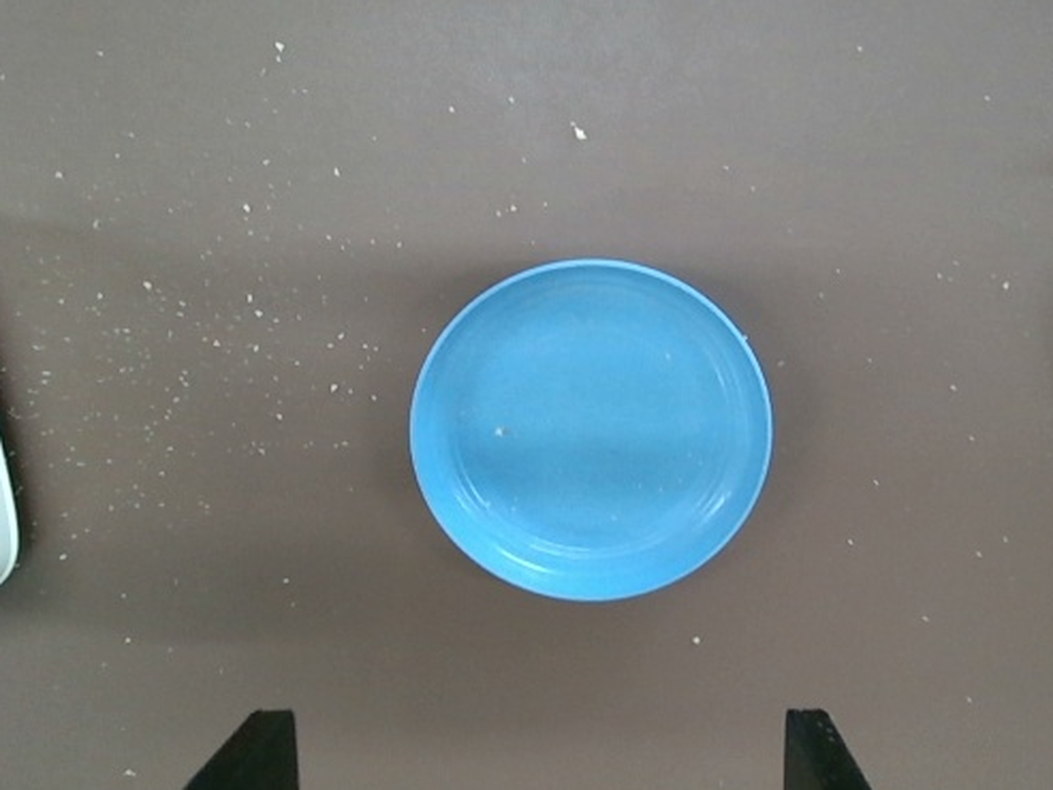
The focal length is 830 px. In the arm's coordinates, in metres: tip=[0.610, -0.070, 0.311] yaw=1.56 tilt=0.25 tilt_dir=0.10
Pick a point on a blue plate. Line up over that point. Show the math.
Blue plate: at (592, 415)
Going straight down, the gripper lands at: (561, 344)
Error right in the picture ≈ 0.016 m
Error up in the picture ≈ -0.042 m
Picture right, in the arm's axes = (cos(yaw), sin(yaw)) = (cos(1.56), sin(1.56)) = (0.011, 1.000)
Picture up, in the arm's axes = (-sin(yaw), cos(yaw)) = (-1.000, 0.011)
Move = error right × picture right + error up × picture up = 0.016 × (0.011, 1.000) + (-0.042) × (-1.000, 0.011) = (0.042, 0.016) m
Target = tip + move = (0.610, -0.070) + (0.042, 0.016) = (0.652, -0.054) m
Distance to move = √(0.042² + 0.016²) = 0.045 m
Already lined up (within 0.02 m)? 0.045 ≥ 0.02, so no
